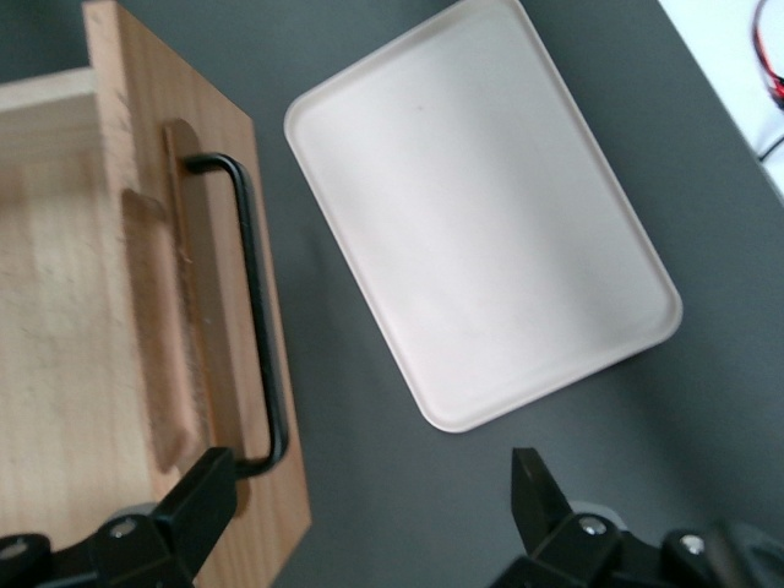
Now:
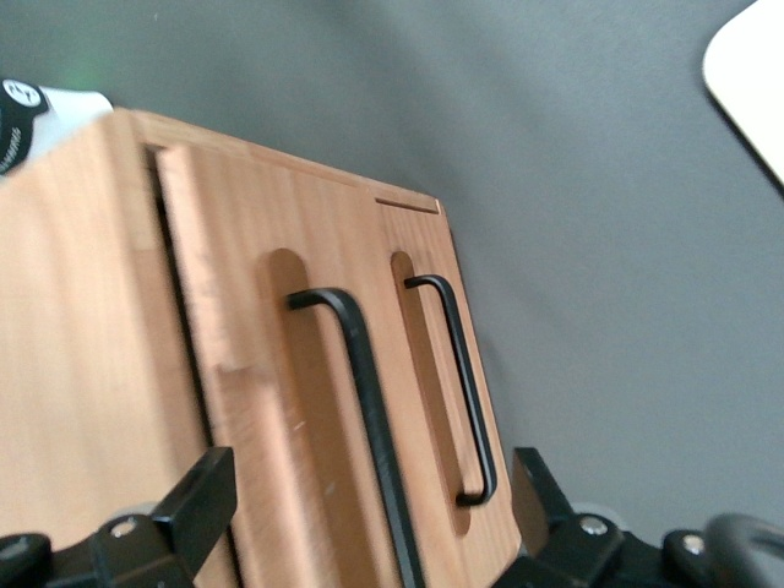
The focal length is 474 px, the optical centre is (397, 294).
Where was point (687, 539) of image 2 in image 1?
on the gripper
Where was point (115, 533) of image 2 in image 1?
on the gripper
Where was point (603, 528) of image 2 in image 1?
on the gripper
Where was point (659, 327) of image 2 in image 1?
hidden
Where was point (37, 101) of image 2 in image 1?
out of view
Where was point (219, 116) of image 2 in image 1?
out of view
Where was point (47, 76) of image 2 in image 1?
out of view
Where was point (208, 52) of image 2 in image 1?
out of view
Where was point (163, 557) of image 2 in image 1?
on the gripper
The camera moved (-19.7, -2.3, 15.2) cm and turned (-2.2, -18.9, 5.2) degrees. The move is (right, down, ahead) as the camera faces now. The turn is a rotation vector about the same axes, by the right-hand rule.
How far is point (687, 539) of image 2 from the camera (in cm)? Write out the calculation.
Match in image 1: it moves with the camera, so can't triangulate
Depth by eye ≈ 9.0 cm
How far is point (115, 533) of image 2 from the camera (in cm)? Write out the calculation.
Match in image 1: it moves with the camera, so can't triangulate
Depth by eye ≈ 9.7 cm
